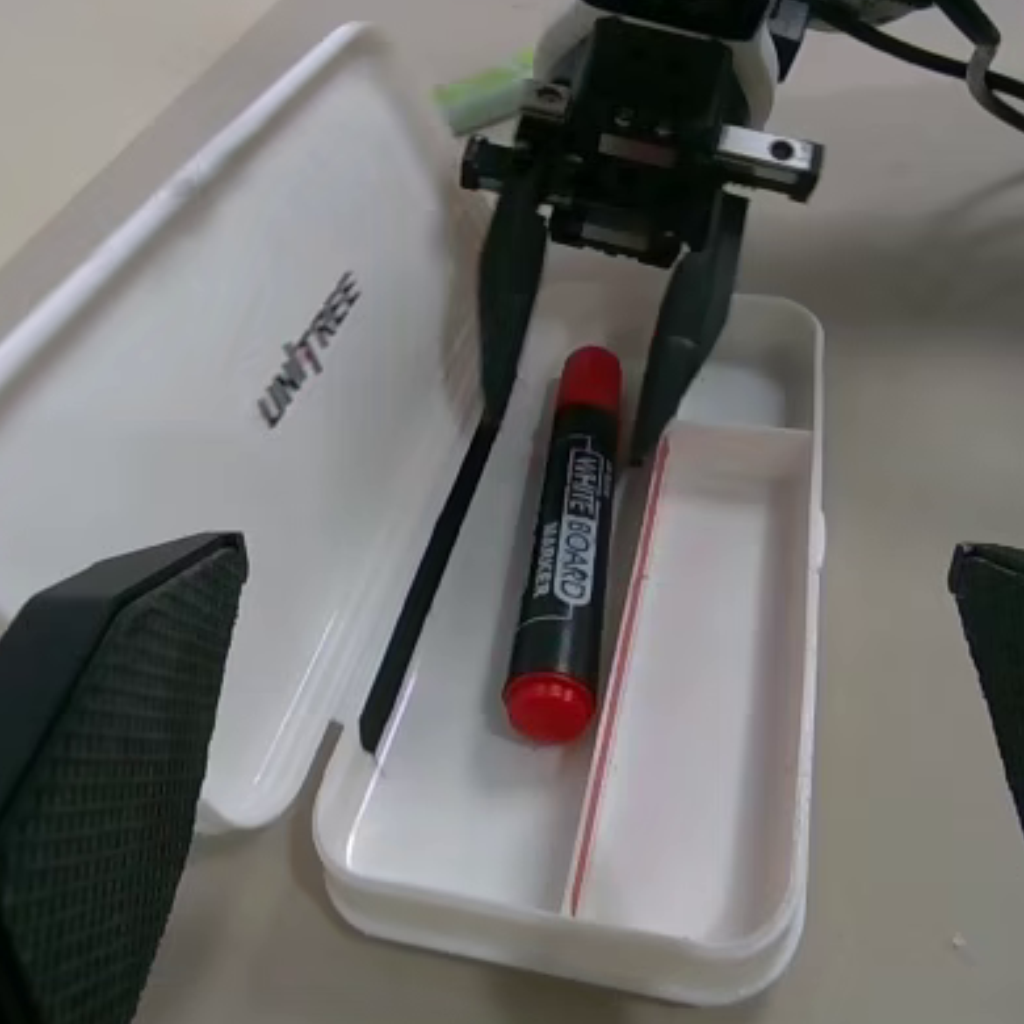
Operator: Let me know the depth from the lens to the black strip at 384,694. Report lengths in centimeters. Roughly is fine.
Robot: 22
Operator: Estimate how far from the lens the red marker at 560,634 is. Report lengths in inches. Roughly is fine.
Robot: 9
